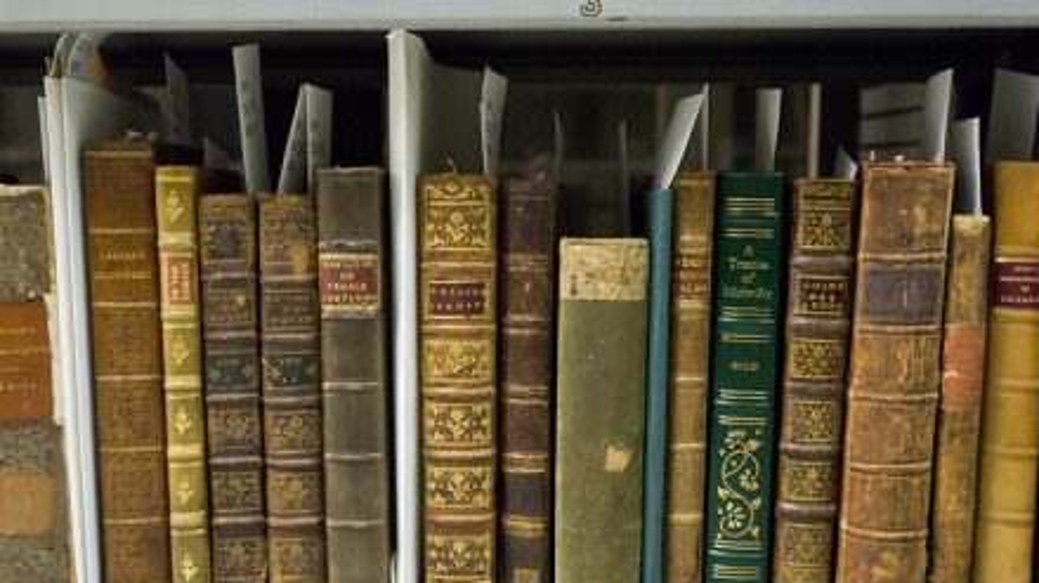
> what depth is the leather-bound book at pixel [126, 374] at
53.9 centimetres
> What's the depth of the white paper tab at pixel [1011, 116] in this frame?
59.5 centimetres
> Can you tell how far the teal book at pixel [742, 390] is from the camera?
54.9 centimetres
